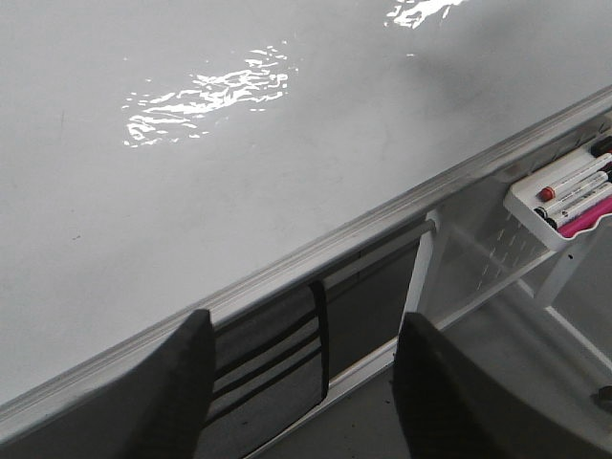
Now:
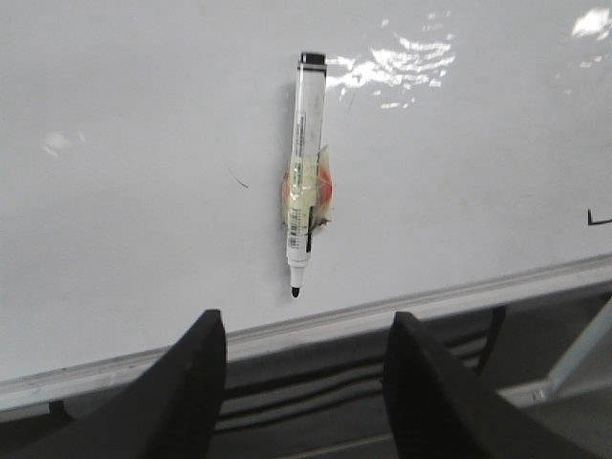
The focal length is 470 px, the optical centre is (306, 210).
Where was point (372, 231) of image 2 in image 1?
[130, 250]
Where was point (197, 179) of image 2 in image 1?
out of view
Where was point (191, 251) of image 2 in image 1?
out of view
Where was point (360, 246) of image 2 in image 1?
[122, 269]
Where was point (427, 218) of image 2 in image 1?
[187, 220]
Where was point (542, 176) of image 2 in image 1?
[288, 153]
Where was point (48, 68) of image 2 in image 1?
out of view
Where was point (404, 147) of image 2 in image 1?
[137, 153]
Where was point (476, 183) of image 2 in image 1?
[226, 173]
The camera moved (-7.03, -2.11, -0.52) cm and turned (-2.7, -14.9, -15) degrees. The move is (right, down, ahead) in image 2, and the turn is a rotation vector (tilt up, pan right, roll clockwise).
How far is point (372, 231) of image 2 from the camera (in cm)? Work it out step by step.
In image 1: (130, 250)
Lens distortion: small
Without the rotation = (130, 250) rotated by (2.7, 14.9, 15) degrees = (257, 198)
Parallax in x = 257 - 372 = -115 px
Pixels from centre = 257 - 306 = -49 px
Depth = (focal length · move right - pixels from centre · move ahead) / parallax = (470 · (-7.03) - (-49) · (-0.52)) / (-115) = (-3304.1 - 25.48) / (-115) = -3329.58 / (-115) = 29.0 cm
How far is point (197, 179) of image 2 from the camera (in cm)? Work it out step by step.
In image 1: out of view, so can't triangulate
Depth ≈ 27.4 cm
